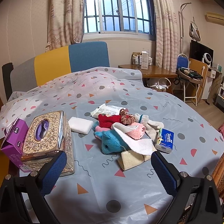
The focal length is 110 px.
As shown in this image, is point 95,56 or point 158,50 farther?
point 158,50

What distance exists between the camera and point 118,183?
0.208m

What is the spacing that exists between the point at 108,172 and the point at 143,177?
3.52 inches

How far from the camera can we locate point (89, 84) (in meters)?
0.624

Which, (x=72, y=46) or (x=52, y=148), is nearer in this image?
(x=52, y=148)

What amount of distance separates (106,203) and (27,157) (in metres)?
0.202

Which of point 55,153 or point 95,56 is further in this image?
point 95,56

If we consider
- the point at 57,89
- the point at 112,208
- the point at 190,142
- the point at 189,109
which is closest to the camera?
the point at 112,208

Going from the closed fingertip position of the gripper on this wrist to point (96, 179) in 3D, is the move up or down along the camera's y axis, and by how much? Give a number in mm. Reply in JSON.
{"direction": "down", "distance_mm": 117}

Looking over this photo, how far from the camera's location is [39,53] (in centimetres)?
90.0

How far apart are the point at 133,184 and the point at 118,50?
4.571 feet

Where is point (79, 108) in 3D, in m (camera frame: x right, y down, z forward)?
(-0.157, -0.018, 0.486)

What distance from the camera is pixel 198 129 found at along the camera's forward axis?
1.093 ft

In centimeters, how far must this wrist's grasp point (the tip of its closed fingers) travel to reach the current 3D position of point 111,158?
16.6

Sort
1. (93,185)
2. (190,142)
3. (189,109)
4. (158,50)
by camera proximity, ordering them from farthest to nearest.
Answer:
(158,50), (189,109), (190,142), (93,185)

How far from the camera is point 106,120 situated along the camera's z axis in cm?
32.1

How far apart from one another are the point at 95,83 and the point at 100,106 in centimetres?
22.8

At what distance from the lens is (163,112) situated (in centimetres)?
43.8

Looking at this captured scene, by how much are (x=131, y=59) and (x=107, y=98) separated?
105.5cm

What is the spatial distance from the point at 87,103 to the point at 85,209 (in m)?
0.454

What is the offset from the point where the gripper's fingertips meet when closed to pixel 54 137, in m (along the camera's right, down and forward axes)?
(-0.124, 0.009, 0.079)

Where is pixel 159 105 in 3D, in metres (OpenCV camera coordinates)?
(0.234, -0.037, 0.486)

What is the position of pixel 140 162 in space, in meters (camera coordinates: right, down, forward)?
(0.074, 0.127, 0.243)

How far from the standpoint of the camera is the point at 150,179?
8.11 inches

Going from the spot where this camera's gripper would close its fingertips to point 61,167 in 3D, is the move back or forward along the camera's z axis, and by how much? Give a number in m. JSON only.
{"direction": "back", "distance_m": 0.038}

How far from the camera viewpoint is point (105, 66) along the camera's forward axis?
0.982m

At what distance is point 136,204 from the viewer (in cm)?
15.8
